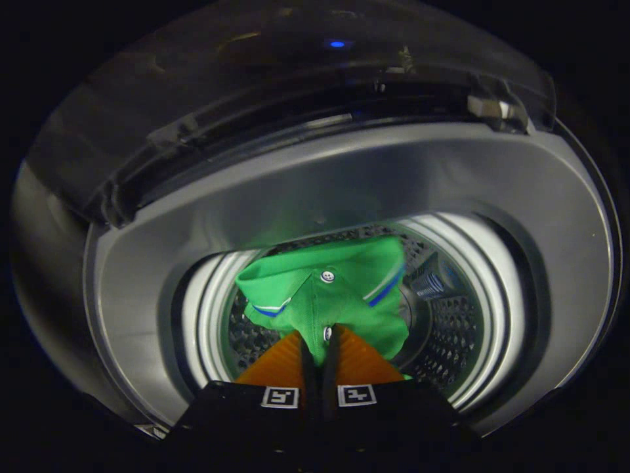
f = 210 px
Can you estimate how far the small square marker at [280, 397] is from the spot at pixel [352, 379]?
Approximately 36 mm.

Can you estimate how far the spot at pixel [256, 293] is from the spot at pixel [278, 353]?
Approximately 56 mm.

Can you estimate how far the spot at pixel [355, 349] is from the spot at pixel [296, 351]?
Approximately 34 mm.

